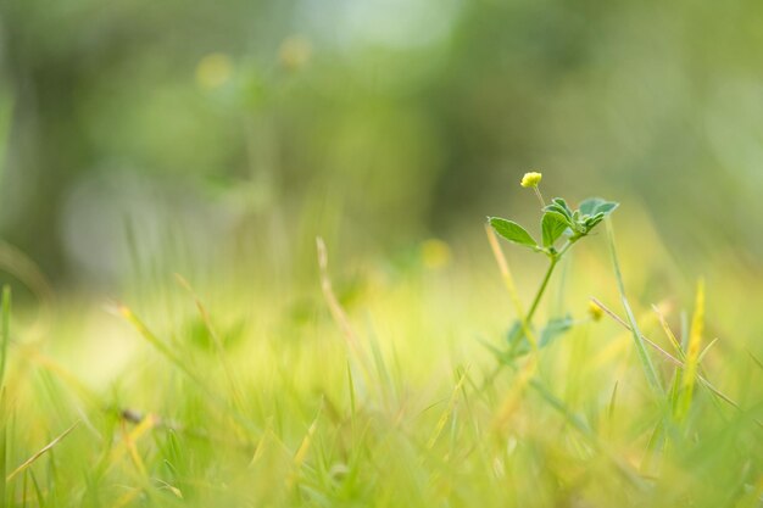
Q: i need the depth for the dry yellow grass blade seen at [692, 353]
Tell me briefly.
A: I'd estimate 280 mm.
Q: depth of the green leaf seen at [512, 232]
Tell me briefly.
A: It's roughly 305 mm from the lens.
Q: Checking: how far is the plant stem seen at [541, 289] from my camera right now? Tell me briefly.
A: Estimated at 294 mm.
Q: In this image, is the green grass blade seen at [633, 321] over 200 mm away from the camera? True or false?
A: True.
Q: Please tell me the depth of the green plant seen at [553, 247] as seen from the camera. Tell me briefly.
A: 302 mm, roughly.
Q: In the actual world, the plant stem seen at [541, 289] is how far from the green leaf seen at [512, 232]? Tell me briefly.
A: My estimate is 18 mm.
